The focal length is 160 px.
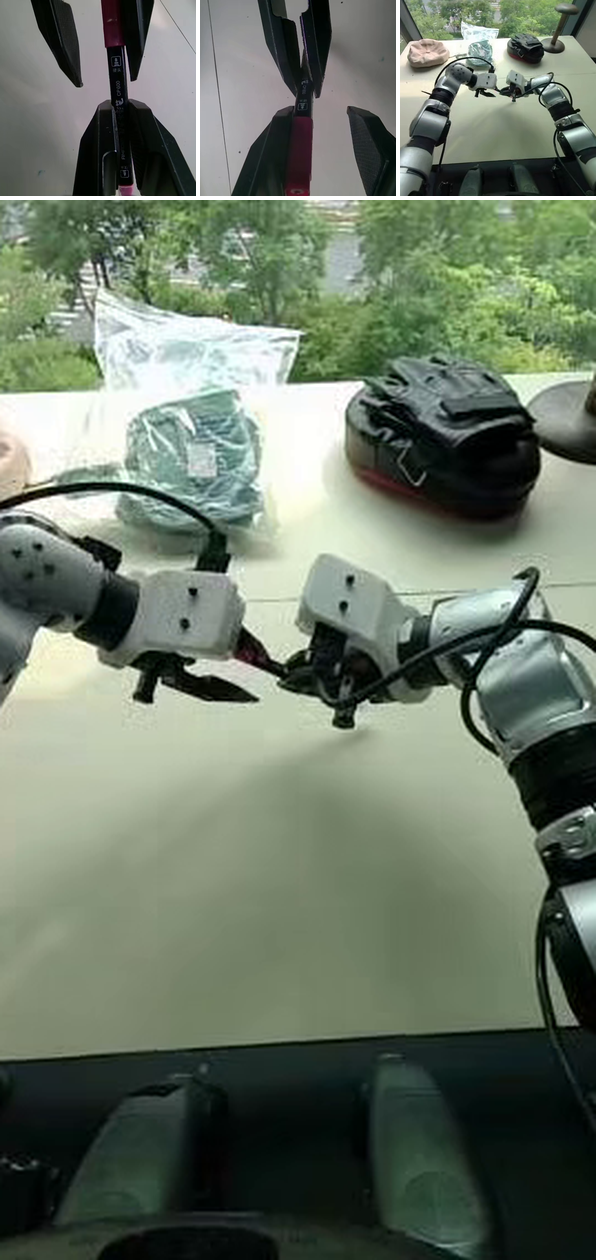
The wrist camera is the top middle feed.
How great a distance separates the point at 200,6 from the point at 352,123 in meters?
0.29

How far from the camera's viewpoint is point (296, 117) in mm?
84

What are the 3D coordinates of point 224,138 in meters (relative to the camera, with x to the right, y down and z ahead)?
(-0.088, 0.049, 0.194)

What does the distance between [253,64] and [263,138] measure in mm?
142

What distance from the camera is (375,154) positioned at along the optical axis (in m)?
0.06

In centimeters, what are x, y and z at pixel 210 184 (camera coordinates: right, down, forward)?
(-10.1, 10.1, 19.0)

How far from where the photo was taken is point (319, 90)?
0.10 metres

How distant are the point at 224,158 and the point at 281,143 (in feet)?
0.51

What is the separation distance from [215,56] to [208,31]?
45mm

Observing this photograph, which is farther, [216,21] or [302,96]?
[216,21]

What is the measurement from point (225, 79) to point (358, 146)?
0.18 meters

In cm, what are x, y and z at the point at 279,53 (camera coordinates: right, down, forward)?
(-1.0, -2.5, 9.2)

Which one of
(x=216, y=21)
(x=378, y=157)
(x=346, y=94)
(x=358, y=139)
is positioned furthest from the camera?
(x=216, y=21)

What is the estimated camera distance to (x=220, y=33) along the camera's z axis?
0.751 ft

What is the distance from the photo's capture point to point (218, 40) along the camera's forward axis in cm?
22.8

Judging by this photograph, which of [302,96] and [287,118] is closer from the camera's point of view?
[287,118]

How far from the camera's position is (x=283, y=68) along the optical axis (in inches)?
3.77

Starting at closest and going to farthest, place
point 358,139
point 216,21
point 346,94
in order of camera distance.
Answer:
point 358,139, point 346,94, point 216,21

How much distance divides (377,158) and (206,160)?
205 millimetres

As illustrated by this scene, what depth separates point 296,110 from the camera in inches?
3.59

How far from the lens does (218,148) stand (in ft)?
0.64

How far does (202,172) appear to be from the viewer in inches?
7.78

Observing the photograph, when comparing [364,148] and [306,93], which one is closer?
[364,148]
